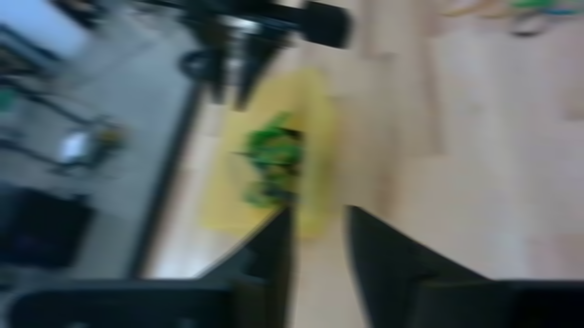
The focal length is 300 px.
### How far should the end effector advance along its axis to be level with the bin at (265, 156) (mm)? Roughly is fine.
245

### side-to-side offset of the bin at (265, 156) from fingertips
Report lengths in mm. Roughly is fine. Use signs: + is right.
-47

